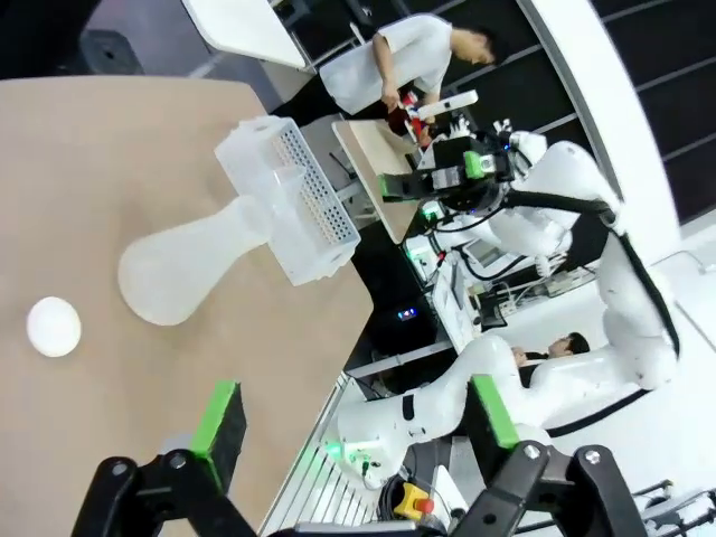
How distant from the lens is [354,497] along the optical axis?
0.79 metres

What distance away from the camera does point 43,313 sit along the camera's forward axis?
278 millimetres

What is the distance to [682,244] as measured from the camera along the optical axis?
140.13 inches

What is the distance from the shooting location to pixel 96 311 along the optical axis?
1.120 ft

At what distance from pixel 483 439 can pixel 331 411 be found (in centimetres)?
77.4

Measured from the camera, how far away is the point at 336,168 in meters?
3.67

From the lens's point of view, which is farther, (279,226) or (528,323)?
(528,323)

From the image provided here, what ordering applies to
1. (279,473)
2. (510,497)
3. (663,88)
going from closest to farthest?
(510,497) → (279,473) → (663,88)

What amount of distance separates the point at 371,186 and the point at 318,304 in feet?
3.63

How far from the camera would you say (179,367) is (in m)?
0.41

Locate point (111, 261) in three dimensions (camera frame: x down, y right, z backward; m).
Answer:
(-0.016, -0.262, -0.378)

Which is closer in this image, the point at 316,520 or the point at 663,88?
the point at 316,520

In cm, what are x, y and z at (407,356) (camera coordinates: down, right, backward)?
(42.0, 26.5, -207.7)

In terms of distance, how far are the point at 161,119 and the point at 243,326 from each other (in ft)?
1.10

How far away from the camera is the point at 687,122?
10.194 ft

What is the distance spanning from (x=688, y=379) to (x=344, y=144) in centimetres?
294.2

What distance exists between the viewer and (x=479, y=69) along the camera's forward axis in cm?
377.3

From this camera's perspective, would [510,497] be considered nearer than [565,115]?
Yes

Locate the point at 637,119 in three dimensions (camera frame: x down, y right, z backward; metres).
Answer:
(-1.637, 2.926, -3.290)

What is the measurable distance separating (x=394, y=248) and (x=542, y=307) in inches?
124.82

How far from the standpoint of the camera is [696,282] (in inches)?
119.41

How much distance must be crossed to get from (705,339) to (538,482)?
3.64 m

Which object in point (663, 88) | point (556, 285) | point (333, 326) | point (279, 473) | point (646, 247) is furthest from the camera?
point (556, 285)
